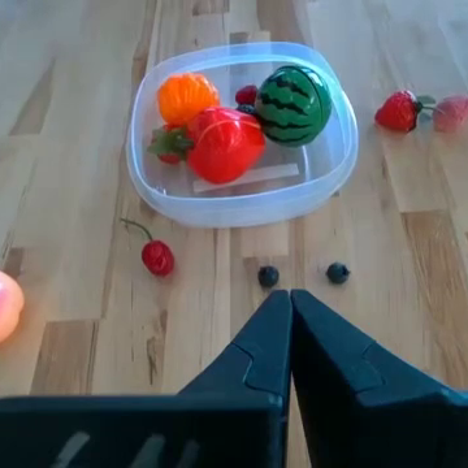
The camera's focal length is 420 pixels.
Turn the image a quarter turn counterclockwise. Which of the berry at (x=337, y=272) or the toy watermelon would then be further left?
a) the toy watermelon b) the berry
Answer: a
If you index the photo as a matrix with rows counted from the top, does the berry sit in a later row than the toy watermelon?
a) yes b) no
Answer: a
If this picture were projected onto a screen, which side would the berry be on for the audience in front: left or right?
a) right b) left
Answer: a
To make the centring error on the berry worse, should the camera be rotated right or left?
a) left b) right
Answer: a
